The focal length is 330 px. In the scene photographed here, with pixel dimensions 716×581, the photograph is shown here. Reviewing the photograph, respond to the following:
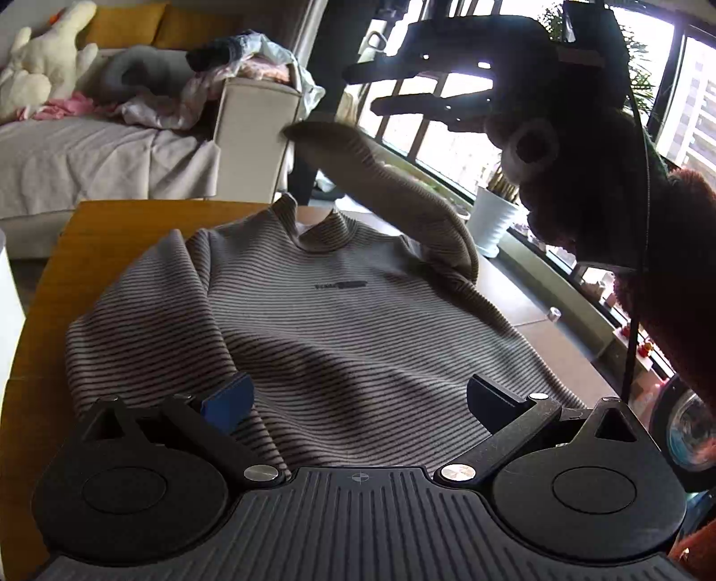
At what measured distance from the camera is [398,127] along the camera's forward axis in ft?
10.82

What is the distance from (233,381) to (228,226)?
0.713ft

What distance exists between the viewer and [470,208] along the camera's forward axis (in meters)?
2.48

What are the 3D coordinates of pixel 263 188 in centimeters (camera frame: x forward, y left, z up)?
(101.1, 30.5, 34.5)

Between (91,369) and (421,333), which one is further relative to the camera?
(421,333)

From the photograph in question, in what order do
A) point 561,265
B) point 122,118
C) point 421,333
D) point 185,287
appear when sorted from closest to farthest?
point 185,287
point 421,333
point 122,118
point 561,265

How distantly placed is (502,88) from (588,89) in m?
0.05

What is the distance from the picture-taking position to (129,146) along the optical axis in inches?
28.01

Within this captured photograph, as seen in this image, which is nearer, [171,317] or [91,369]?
[91,369]

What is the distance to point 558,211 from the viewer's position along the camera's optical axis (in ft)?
0.49

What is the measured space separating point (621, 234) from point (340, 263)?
247mm

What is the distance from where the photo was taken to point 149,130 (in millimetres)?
775

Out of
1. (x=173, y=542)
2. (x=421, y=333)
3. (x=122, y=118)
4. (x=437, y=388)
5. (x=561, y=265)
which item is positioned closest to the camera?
(x=173, y=542)

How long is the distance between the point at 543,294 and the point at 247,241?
2084mm

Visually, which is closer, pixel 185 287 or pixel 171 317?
pixel 171 317

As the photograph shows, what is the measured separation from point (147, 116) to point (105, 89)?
1.408ft

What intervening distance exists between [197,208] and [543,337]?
46.1cm

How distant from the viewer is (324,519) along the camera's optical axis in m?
0.05

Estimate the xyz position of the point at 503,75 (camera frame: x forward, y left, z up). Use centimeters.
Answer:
(14.6, -8.2, 12.5)

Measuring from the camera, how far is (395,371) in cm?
23.4

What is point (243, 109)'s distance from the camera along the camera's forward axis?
812mm

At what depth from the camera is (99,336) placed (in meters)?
0.15

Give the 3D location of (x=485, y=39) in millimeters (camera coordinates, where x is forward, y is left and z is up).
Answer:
(134, -70, 142)
